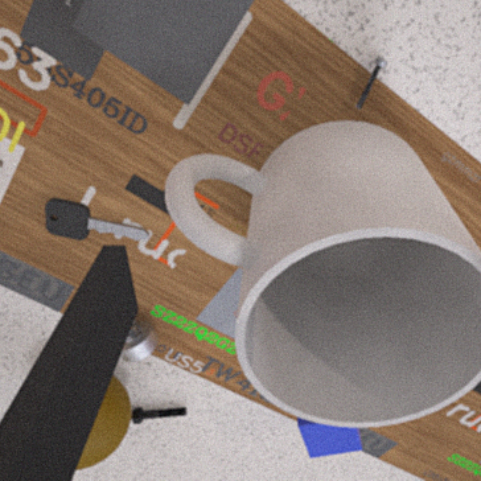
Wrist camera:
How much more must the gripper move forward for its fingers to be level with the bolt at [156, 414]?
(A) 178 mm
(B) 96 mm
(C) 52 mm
B
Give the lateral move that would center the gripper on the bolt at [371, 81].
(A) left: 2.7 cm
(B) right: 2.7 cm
B
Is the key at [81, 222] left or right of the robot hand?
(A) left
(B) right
A
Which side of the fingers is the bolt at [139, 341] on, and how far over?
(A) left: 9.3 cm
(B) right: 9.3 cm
A
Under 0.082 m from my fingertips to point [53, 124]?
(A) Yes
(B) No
B
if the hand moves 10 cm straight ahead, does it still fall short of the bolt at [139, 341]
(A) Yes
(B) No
B
